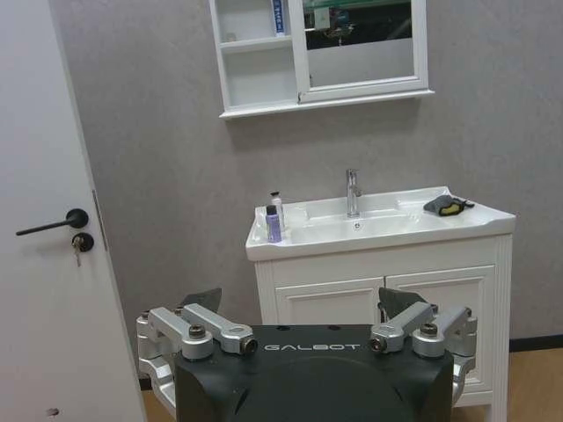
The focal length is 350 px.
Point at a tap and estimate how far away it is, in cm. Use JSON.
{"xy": [354, 191], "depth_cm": 135.9}
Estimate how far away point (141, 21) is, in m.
1.285
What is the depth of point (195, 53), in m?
1.310
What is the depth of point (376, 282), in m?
1.028
